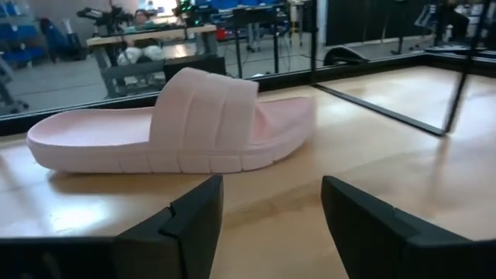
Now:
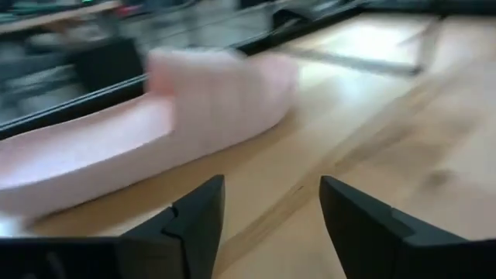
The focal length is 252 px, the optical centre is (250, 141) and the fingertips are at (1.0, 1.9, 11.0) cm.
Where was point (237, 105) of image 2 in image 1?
[214, 130]
